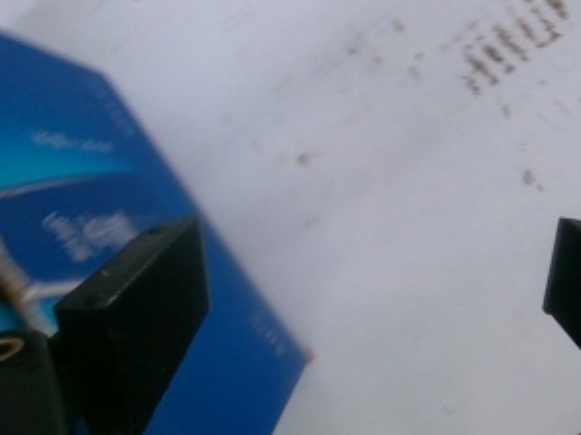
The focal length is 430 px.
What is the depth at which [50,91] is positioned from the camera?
237 millimetres

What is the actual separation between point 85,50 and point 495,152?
0.287 meters

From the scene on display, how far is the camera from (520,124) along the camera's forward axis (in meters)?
0.254

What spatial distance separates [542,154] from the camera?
25.2cm

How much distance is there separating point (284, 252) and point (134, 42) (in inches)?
6.97

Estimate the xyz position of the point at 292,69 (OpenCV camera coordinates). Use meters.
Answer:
(0.002, -0.097, 0.283)

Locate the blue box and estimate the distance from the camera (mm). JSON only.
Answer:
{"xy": [46, 186], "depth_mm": 187}

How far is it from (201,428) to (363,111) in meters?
0.201

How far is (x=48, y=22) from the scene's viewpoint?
319 mm

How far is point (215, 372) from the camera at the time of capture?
20.3 centimetres

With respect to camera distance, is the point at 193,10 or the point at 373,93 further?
the point at 193,10

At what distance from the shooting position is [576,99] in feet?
0.804

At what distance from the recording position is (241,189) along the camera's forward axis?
298 mm

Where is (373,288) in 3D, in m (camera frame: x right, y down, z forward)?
(0.056, 0.048, 0.284)

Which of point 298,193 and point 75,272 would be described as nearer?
point 75,272

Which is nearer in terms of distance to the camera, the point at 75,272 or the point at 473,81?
the point at 75,272

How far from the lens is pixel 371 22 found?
26.9cm

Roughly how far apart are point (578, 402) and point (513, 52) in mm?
232
